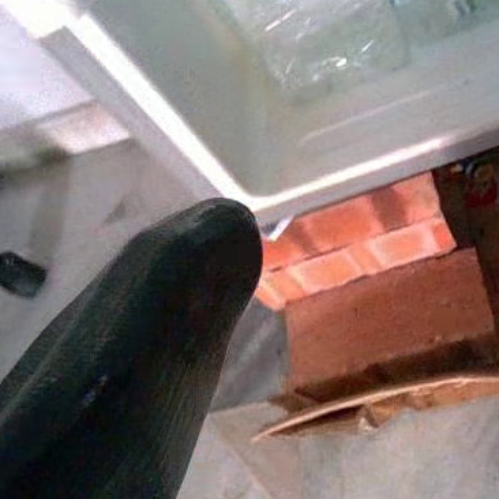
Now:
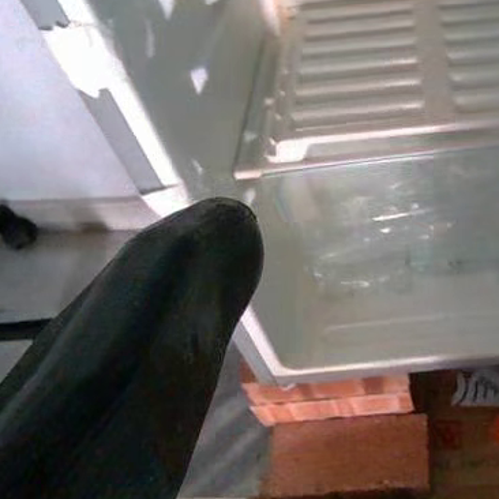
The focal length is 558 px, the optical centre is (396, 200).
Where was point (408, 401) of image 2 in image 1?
[445, 231]
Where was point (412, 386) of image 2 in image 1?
[447, 212]
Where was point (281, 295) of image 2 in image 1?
[221, 93]
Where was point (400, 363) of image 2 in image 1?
[414, 152]
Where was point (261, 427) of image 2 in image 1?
[272, 315]
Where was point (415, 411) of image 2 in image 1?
[457, 246]
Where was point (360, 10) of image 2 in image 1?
out of view
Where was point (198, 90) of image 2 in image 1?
out of view
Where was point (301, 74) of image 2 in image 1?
out of view
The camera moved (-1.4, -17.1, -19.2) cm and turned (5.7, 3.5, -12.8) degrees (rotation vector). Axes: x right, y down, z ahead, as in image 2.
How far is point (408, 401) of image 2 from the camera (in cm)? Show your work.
In image 1: (445, 231)
Lens distortion: small
Without the rotation = (445, 231) rotated by (-5.7, -3.5, 12.8) degrees = (397, 293)
Shift in y = 293 - 401 = -108 px
Pixels from centre = 293 - 200 = 93 px
Depth = (focal length * move down - pixels from centre * move ahead) / shift = (558 * (-17.1) - 93 * (-19.2)) / (-108) = (-9541.8 - (-1785.6)) / (-108) = -7756.2 / (-108) = 71.8 cm
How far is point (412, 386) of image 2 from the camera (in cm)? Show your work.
In image 1: (447, 212)
Lens distortion: small
Without the rotation = (447, 212) rotated by (-5.7, -3.5, 12.8) degrees = (403, 275)
Shift in y = 275 - 386 = -111 px
Pixels from centre = 275 - 200 = 75 px
Depth = (focal length * move down - pixels from centre * move ahead) / shift = (558 * (-17.1) - 75 * (-19.2)) / (-111) = (-9541.8 - (-1440)) / (-111) = -8101.8 / (-111) = 73.0 cm
